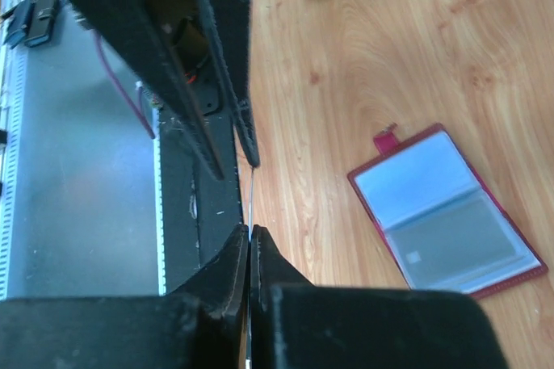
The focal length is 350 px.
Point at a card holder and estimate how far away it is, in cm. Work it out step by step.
Position in the image: (460, 249)
Opposite edges: (374, 137), (490, 293)
Apparent size = √((490 - 374)² + (293 - 137)²) = 194 px
Actual size ≈ 17.8 cm
Depth = focal length · actual size / apparent size = 350 · 17.8 / 194 = 32.1 cm
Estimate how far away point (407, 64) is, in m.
0.371
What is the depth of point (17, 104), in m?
0.706
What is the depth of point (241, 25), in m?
0.119
